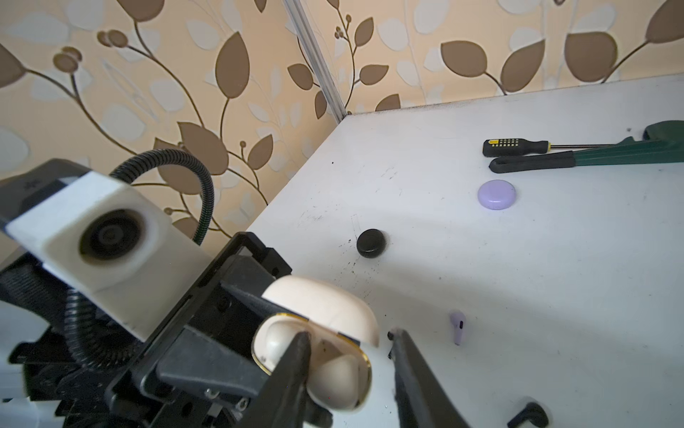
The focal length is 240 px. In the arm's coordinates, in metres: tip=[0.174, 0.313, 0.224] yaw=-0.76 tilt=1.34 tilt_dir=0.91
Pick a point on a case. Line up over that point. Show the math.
Case: at (333, 366)
Spot straight below the gripper: (347, 344)
Gap right in the image ≈ -0.007 m
Gap up in the image ≈ -0.006 m
Image right, in the arm's axes = (cos(yaw), sin(yaw)) = (cos(-0.76), sin(-0.76)) = (0.725, -0.689)
Image up, in the arm's axes = (-sin(yaw), cos(yaw)) = (0.689, 0.725)
Move = gap right × image right + gap up × image up = -0.007 × (0.725, -0.689) + (-0.006) × (0.689, 0.725) = (-0.009, 0.000) m
Goal = tip + move = (0.174, 0.313) + (-0.009, 0.000) = (0.165, 0.313) m
Length of the move = √((-0.009)² + 0.000²) = 0.009 m
Lined up before moving (within 0.02 m)? 0.009 < 0.02, so yes
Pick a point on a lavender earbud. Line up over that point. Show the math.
Lavender earbud: at (458, 325)
Spot straight below the gripper: (347, 344)
Gap right in the image ≈ 0.046 m
Gap up in the image ≈ 0.085 m
Image right, in the arm's axes = (cos(yaw), sin(yaw)) = (cos(-0.76), sin(-0.76)) = (0.725, -0.689)
Image up, in the arm's axes = (-sin(yaw), cos(yaw)) = (0.689, 0.725)
Move = gap right × image right + gap up × image up = 0.046 × (0.725, -0.689) + 0.085 × (0.689, 0.725) = (0.092, 0.030) m
Goal = tip + move = (0.174, 0.313) + (0.092, 0.030) = (0.266, 0.343) m
Length of the move = √(0.092² + 0.030²) = 0.097 m
Lined up before moving (within 0.02 m)? 0.097 ≥ 0.02, so no
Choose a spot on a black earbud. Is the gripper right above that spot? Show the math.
Black earbud: at (529, 414)
Spot straight below the gripper: (347, 344)
Gap right in the image ≈ 0.080 m
Gap up in the image ≈ 0.007 m (measured in the arm's xy plane; from this camera angle, the point appears below the landing spot)
Image right, in the arm's axes = (cos(yaw), sin(yaw)) = (cos(-0.76), sin(-0.76)) = (0.725, -0.689)
Image up, in the arm's axes = (-sin(yaw), cos(yaw)) = (0.689, 0.725)
Move = gap right × image right + gap up × image up = 0.080 × (0.725, -0.689) + 0.007 × (0.689, 0.725) = (0.063, -0.050) m
Goal = tip + move = (0.174, 0.313) + (0.063, -0.050) = (0.237, 0.263) m
Length of the move = √(0.063² + (-0.050)²) = 0.080 m
Lined up (within 0.02 m)? 0.080 ≥ 0.02, so no
